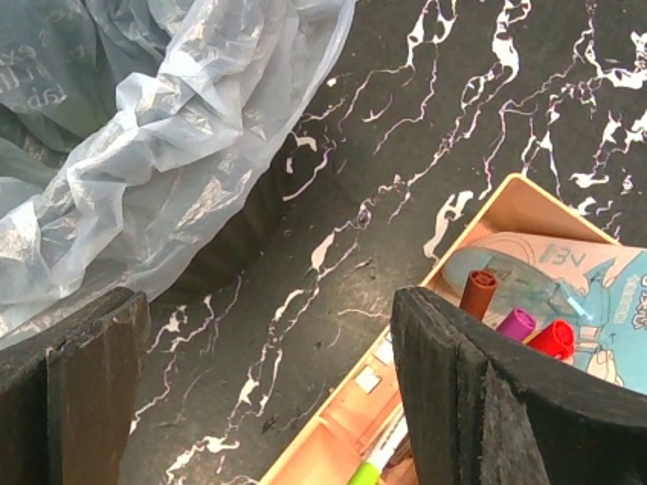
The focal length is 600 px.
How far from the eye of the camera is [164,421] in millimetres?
386

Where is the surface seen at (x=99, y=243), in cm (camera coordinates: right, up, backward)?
(-5.0, 0.0, -13.1)

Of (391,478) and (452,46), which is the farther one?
(452,46)

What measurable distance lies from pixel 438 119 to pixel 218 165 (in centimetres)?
29.5

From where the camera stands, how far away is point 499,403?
0.288ft

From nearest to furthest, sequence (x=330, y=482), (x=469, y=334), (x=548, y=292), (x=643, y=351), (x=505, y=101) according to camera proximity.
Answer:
(x=469, y=334) < (x=643, y=351) < (x=548, y=292) < (x=330, y=482) < (x=505, y=101)

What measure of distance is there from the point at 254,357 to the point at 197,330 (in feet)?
0.14

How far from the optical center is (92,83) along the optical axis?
1.126 ft

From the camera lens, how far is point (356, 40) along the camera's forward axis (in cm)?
43.1

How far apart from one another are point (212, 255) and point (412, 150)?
182 millimetres

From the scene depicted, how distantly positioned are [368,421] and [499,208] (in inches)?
5.82

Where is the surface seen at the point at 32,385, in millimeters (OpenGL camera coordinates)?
(-40, -19, -80)

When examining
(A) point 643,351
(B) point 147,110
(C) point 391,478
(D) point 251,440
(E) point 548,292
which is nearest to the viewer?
(B) point 147,110

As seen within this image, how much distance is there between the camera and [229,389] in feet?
1.27

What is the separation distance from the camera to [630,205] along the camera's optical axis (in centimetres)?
39.7

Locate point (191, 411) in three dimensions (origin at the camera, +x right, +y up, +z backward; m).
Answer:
(-0.086, -0.109, -0.387)

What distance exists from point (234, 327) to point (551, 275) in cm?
19.6

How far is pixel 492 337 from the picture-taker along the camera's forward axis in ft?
0.36

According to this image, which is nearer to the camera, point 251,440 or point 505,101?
point 251,440

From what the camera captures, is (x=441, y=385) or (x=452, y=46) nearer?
(x=441, y=385)

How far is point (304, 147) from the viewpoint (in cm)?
41.7

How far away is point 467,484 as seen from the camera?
101 millimetres

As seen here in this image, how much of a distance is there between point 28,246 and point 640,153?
0.39m
